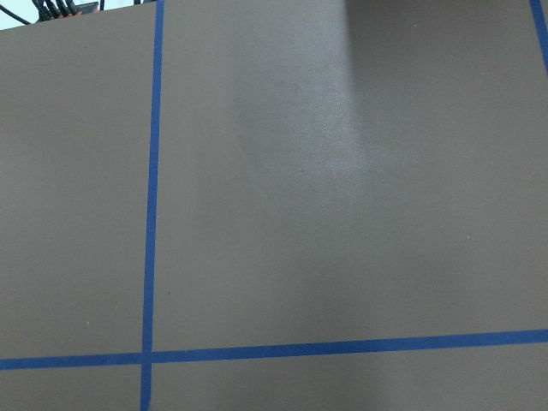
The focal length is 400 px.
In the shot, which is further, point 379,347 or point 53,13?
point 53,13

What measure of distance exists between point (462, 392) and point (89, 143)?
0.436 metres

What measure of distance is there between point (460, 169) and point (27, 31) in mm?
533

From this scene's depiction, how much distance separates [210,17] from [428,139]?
28.0cm

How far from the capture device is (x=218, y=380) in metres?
0.351

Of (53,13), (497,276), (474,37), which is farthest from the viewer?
(53,13)

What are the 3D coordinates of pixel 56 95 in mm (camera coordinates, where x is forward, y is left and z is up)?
(461, 255, 127)

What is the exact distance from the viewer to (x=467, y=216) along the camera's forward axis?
0.354 m

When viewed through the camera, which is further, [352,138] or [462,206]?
[352,138]

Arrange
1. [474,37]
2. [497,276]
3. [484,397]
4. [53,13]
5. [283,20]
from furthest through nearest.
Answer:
1. [53,13]
2. [283,20]
3. [474,37]
4. [497,276]
5. [484,397]

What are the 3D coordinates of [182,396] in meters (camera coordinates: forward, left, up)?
(0.352, 0.082, -0.172)

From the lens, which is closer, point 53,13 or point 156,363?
point 156,363

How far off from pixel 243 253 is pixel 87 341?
0.565 feet

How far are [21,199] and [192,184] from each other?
0.641 feet

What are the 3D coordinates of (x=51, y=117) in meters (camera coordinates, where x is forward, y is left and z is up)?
(0.454, 0.256, 0.100)

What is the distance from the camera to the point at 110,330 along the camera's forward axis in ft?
1.241

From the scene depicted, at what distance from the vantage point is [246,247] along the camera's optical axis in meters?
0.379

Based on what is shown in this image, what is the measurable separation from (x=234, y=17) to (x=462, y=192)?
310 millimetres

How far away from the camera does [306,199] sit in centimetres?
38.2

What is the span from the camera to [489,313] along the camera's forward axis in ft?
1.086

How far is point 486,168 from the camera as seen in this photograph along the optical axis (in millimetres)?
362

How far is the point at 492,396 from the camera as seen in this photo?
315mm

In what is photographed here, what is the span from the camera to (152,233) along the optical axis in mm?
397
